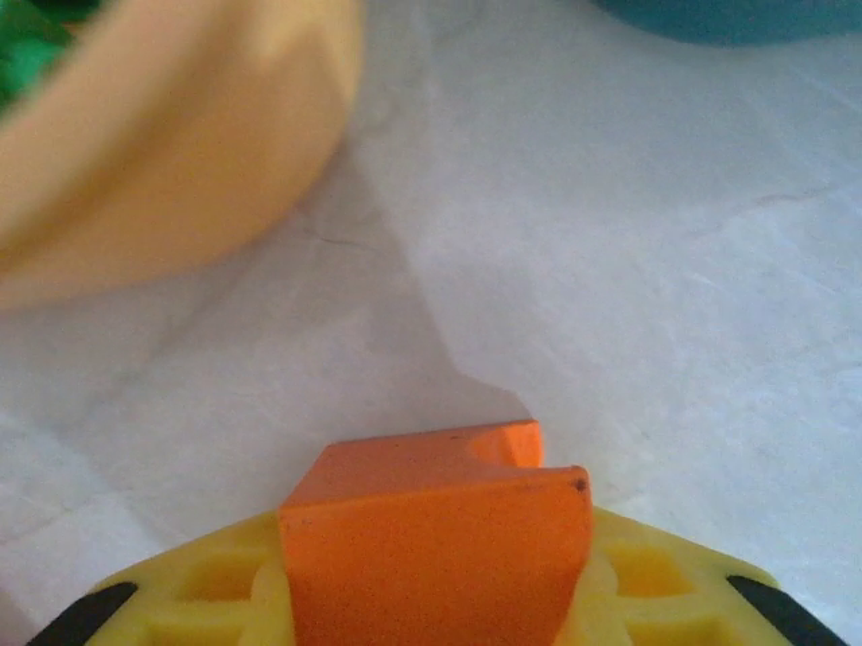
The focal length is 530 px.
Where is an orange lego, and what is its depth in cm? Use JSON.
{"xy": [455, 541], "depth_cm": 6.1}
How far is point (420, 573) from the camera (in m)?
0.06
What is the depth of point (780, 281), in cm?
9.2
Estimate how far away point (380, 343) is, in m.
0.10
